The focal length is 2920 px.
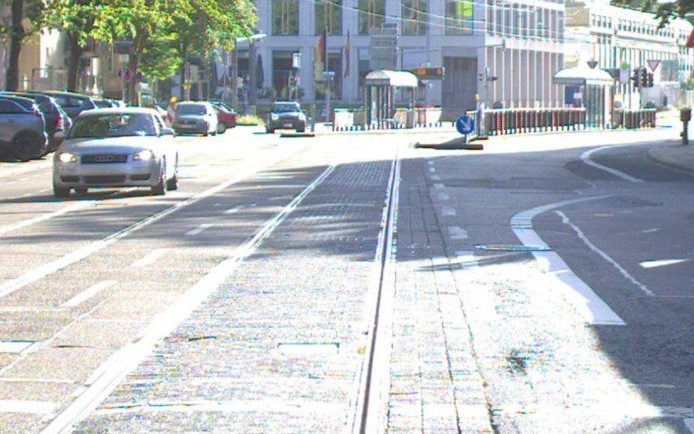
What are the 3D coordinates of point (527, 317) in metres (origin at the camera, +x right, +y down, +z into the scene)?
(1.22, 0.68, 19.82)

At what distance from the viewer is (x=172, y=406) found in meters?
14.1

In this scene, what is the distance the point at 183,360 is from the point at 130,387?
5.36 feet

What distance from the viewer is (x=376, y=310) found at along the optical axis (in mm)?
20120

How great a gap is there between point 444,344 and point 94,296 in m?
4.66

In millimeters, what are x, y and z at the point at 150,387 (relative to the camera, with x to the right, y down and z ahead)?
(-1008, 865, 15026)

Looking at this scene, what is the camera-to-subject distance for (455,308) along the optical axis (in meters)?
20.4

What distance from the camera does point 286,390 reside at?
14.9m

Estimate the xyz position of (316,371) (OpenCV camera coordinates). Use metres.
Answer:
(-0.16, 0.82, 15.79)

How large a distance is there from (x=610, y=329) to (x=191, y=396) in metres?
4.97

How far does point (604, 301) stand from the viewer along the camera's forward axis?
21279 millimetres

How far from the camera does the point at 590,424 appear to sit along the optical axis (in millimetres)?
13435

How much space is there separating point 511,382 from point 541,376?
42 cm

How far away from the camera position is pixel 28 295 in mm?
21577

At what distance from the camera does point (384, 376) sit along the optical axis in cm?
1574

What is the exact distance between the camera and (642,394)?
14.9 metres
